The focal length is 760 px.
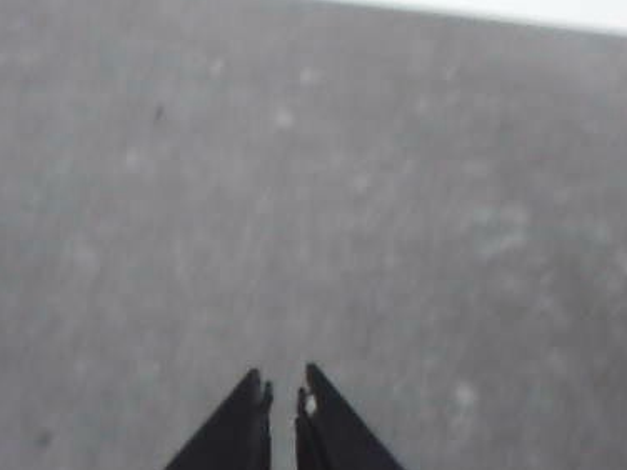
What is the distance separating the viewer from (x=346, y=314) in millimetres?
327

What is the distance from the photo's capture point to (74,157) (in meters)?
0.40

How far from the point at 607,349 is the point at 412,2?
0.47m

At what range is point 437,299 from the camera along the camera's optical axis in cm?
34.6

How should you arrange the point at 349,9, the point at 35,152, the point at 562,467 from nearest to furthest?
the point at 562,467, the point at 35,152, the point at 349,9

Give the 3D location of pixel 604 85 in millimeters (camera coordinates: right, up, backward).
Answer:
(231, 119, -611)

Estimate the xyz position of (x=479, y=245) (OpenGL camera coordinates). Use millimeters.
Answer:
(84, -5, -388)

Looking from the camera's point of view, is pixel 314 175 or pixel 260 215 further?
pixel 314 175

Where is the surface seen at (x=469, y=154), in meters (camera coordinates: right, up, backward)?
(0.097, 0.050, -0.473)

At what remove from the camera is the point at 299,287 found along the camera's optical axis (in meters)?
0.34

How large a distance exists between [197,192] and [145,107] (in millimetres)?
102

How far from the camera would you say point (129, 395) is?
269mm

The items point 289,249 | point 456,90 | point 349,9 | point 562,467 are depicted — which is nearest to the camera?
point 562,467

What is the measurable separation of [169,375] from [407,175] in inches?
8.25

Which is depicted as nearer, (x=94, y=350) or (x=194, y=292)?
(x=94, y=350)

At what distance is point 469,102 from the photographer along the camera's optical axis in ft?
1.78

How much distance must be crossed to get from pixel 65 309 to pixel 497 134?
31.5 centimetres

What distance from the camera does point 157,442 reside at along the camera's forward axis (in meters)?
0.26

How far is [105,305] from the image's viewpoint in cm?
30.6

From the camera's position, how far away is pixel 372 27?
652mm

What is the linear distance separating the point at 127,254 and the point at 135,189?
0.06 m

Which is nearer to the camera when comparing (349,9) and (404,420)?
(404,420)

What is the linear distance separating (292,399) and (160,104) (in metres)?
0.25
